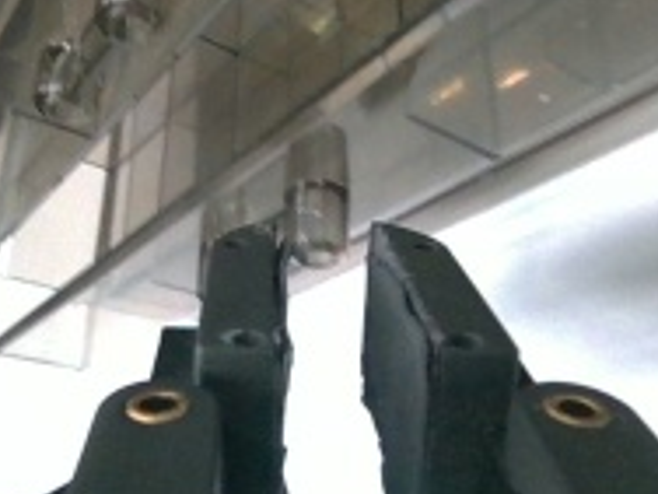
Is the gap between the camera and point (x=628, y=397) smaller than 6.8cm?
No.
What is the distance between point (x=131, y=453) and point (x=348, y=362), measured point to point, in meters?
0.130m.
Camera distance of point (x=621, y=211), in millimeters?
138mm.
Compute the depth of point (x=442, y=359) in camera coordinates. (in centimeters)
7.1cm.
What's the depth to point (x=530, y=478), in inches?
2.6in.
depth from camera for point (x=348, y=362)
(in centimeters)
18.8cm.
